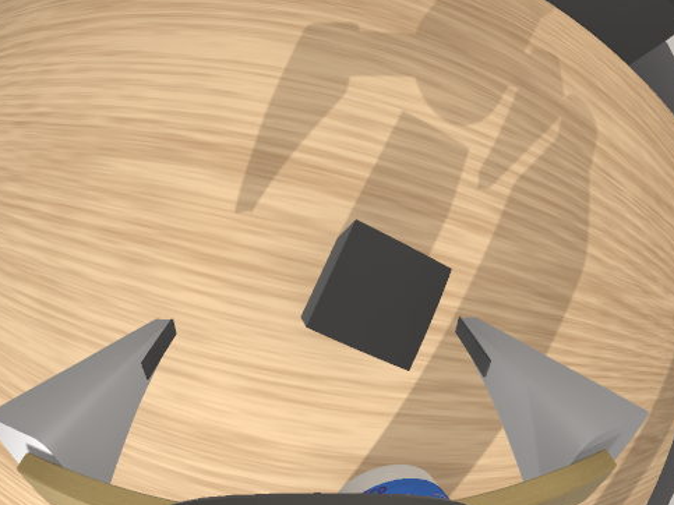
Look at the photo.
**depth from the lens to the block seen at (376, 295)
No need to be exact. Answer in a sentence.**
The distance from the camera to the block seen at (376, 295) comes out to 0.11 metres.

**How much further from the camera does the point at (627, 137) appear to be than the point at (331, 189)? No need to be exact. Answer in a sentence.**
The extra depth of the point at (627, 137) over the point at (331, 189) is 0.05 metres.

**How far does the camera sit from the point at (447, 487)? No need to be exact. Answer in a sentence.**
Relative to the camera, the point at (447, 487) sits at a depth of 0.14 metres.

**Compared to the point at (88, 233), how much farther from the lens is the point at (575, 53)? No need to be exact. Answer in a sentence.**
Depth-wise, the point at (575, 53) exceeds the point at (88, 233) by 0.08 metres.

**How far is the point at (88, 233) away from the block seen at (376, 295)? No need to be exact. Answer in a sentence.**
Between the point at (88, 233) and the block seen at (376, 295), the distance is 0.14 metres.

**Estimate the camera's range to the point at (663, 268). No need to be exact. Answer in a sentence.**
Measured from the camera, the point at (663, 268) is 0.20 metres away.

